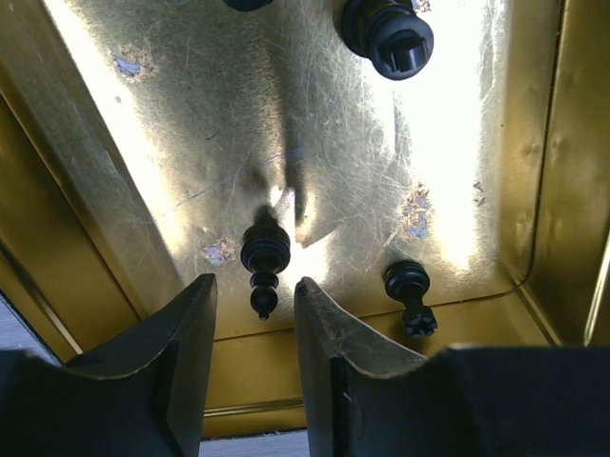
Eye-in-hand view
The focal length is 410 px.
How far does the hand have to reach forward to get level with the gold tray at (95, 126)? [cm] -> 3.5 cm.
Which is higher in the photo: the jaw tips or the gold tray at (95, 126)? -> The gold tray at (95, 126).
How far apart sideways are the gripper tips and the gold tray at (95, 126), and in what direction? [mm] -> 52 mm left.
